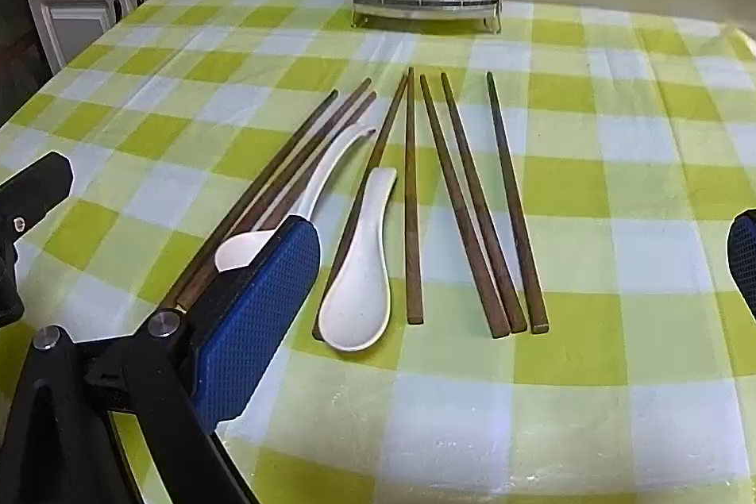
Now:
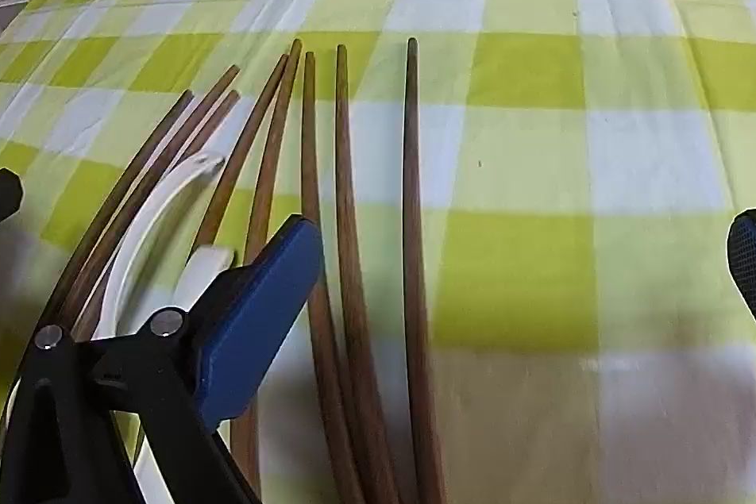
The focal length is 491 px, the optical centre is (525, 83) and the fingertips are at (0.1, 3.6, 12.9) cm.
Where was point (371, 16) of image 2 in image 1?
[457, 59]
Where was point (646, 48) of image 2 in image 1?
[632, 85]
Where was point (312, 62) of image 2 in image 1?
[425, 81]
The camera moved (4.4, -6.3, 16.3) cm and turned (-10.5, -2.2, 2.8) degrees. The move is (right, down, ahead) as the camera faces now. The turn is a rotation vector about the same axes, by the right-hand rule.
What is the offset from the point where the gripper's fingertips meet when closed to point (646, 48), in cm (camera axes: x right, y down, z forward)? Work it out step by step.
Match in image 1: (632, 85)
Lens distortion: small
Without the rotation = (632, 85) rotated by (10.5, 2.2, -2.8) degrees = (652, -12)
Disparity in y = -12 − 48 = -60 px
Pixels from centre = -12 − 83 = -95 px
Depth = (focal length × move down − pixels from centre × move ahead) ÷ disparity = (491 × (-6.3) − (-95) × 16.3) ÷ (-60) = (-3093.3 − (-1548.5)) ÷ (-60) = -1544.8 ÷ (-60) = 25.7 cm
Right of the camera ≈ 6.5 cm
Down from the camera ≈ -1.8 cm
Offset = (right, down, depth) − fingertips = (6.5, -1.8, 25.7) − (0.1, 3.6, 12.9) = (6.4, -5.4, 12.8) cm
If I closed now, would that point be between the fingertips? no
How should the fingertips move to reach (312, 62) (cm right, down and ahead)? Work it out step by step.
Match in image 1: (425, 81)
Lens distortion: too large to triangulate
Estimated depth ≈ 25.0 cm
Right of the camera ≈ -11.6 cm
Down from the camera ≈ -1.1 cm
Offset = (right, down, depth) − fingertips = (-11.6, -1.1, 25.0) − (0.1, 3.6, 12.9) = (-11.7, -4.7, 12.1) cm
If I closed now, would that point be between the fingertips? no
